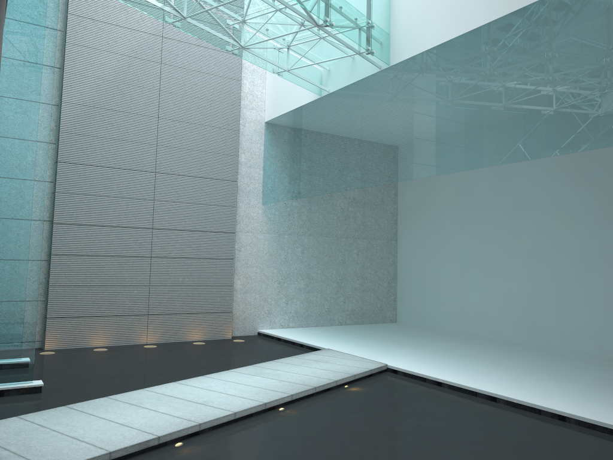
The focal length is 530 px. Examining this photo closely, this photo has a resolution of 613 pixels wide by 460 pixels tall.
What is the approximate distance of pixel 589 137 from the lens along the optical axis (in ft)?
10.5

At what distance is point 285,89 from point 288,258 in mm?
2147

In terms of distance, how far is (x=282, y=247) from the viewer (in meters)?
6.89

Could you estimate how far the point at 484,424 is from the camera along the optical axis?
3.11 m

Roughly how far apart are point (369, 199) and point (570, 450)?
5.21m

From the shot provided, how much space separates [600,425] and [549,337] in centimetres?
293

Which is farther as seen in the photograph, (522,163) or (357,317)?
(357,317)

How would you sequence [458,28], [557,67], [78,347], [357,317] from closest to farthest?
[557,67] → [458,28] → [78,347] → [357,317]

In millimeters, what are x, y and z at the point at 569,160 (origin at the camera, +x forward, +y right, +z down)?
(5729, 2841, -548)

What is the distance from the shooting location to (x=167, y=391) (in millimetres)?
3457

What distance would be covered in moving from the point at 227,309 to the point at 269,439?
11.6ft

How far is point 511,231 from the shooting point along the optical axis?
6.28 meters

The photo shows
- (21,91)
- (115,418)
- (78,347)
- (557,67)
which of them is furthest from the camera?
(78,347)

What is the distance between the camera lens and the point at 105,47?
5678 mm

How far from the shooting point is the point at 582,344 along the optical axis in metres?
5.47

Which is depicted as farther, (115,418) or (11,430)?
(115,418)

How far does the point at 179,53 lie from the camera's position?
6.12 m

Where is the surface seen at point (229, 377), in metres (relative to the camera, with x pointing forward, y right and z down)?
(3.91, -0.57, 1.22)

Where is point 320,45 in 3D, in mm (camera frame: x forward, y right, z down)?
(5131, 136, -1608)

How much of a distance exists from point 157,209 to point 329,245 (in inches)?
97.5

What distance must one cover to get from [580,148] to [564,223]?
9.09 ft

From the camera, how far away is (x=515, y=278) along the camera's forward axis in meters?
6.19

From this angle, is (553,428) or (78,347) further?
(78,347)
